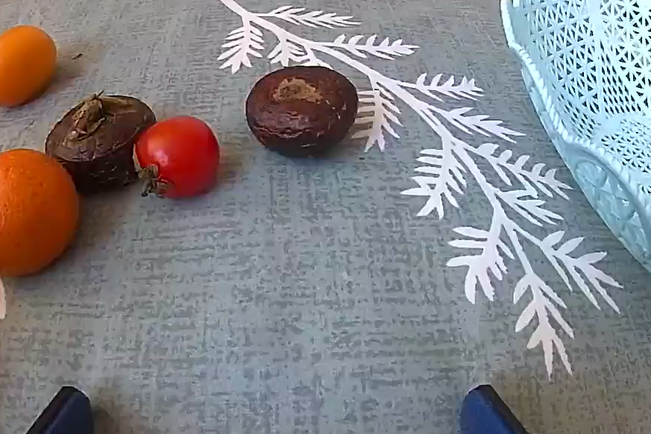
If you faced the camera, which of your ears, right or left, would be farther from the light blue lattice basket at (611, 98)?
a: left b: right
b
After a pan to centre the small red tomato at (175, 151) that goes twice as far as needed, on which side of centre does the small red tomato at (175, 151) end up, right or left?
a: left b: right
b
